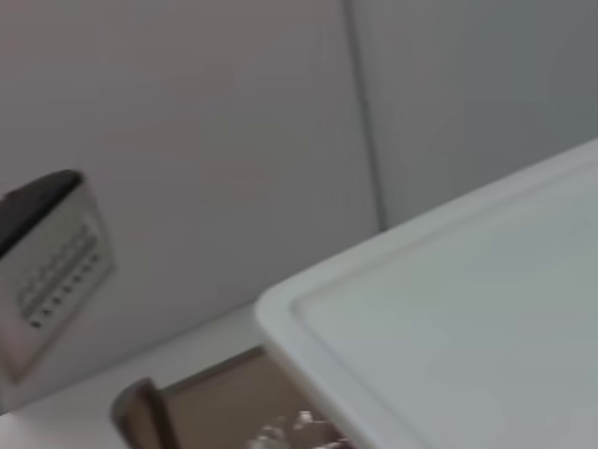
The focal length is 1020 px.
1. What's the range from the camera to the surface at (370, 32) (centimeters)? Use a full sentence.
The surface at (370, 32) has a depth from the camera of 82 centimeters.
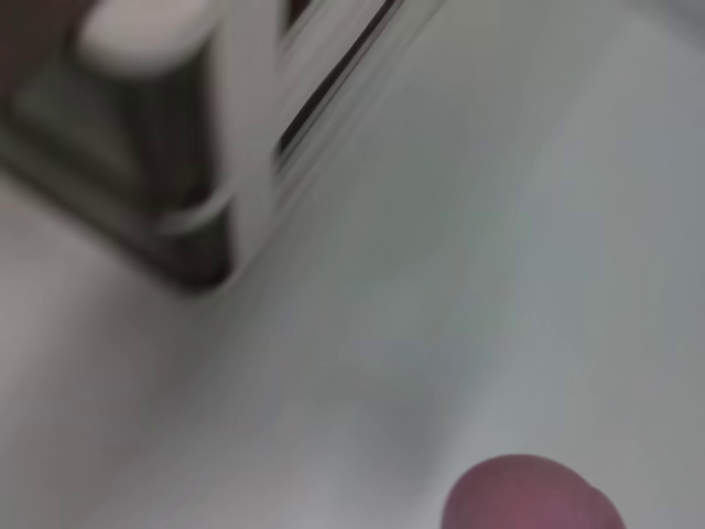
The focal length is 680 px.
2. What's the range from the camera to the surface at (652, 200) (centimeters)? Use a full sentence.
The surface at (652, 200) has a depth from the camera of 40 centimeters.
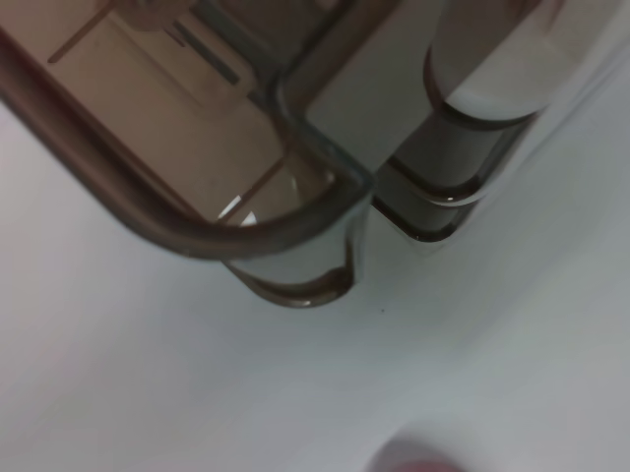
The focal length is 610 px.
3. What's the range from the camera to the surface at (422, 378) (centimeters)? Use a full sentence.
The surface at (422, 378) has a depth from the camera of 33 centimeters.
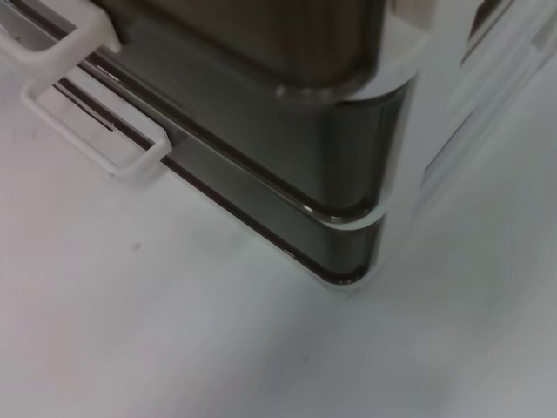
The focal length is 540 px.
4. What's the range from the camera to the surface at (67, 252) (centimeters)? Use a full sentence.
The surface at (67, 252) has a depth from the camera of 33 centimeters.
